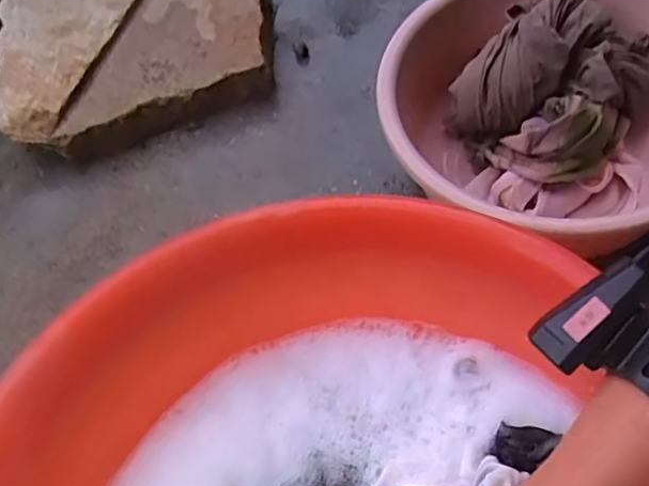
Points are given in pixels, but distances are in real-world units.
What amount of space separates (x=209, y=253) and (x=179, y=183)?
30.3cm

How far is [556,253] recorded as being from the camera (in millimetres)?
474

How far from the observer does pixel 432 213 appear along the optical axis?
502mm

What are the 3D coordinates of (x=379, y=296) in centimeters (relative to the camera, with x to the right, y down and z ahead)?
(4.8, 4.8, 56.3)

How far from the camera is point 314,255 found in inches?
21.48

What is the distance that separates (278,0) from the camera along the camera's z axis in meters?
1.00

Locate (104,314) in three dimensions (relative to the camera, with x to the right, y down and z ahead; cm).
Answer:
(-16.6, 5.7, 50.9)

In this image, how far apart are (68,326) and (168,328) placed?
7.5cm

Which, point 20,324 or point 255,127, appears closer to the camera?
point 20,324

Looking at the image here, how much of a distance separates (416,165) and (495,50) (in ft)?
0.56

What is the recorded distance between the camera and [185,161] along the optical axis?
0.84m

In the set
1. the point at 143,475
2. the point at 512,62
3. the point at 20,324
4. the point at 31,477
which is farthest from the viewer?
the point at 20,324

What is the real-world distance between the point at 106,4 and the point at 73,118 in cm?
19.9

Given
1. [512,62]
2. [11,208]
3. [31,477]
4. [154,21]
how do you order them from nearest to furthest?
[31,477], [512,62], [11,208], [154,21]

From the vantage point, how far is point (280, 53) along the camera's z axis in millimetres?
933

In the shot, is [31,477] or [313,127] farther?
[313,127]

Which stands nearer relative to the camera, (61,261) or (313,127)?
(61,261)

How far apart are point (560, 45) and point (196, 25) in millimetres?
491

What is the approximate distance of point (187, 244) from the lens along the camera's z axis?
520mm

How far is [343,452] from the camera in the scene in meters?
0.54

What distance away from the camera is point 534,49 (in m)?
0.66

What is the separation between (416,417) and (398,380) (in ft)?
0.12

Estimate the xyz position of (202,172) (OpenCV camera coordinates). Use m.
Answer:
(-0.145, -0.082, 0.823)
